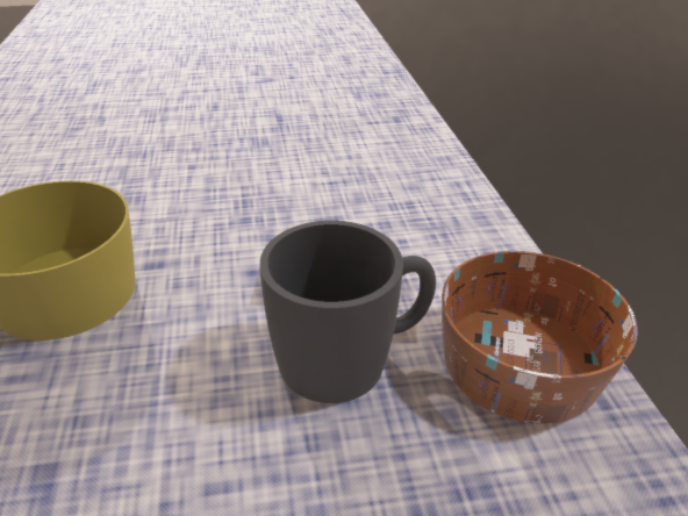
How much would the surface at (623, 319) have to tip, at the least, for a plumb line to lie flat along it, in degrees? 7 degrees
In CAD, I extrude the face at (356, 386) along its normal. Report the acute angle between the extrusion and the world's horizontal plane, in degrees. 9 degrees
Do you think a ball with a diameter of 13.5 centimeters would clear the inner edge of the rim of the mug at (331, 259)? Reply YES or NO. NO
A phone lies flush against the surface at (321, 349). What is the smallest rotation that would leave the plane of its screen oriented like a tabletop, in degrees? 87 degrees
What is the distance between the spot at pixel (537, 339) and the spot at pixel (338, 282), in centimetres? 13.5 centimeters
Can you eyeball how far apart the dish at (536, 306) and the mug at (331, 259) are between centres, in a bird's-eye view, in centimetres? 12.0 centimeters
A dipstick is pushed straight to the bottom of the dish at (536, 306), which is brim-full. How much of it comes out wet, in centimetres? 4.3 centimeters
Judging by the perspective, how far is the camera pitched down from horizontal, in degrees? 37 degrees
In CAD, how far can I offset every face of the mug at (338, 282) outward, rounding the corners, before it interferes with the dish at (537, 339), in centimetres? 0.4 centimeters
